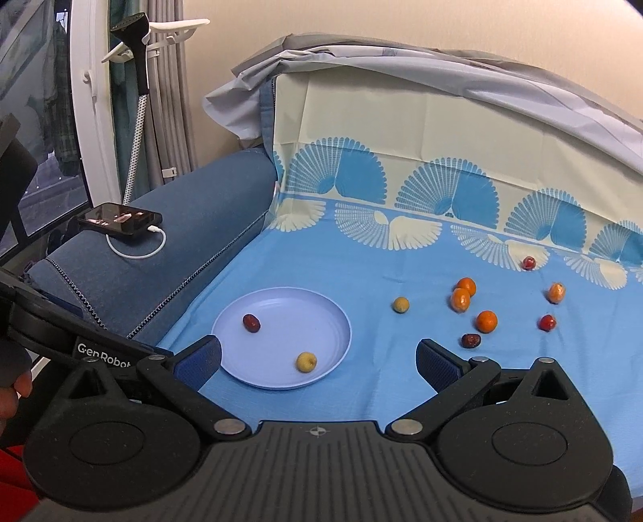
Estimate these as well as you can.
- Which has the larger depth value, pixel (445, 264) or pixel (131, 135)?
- Pixel (131, 135).
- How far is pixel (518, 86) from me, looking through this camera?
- It's 515 millimeters away.
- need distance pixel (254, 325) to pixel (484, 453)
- I'd say 411 millimeters.
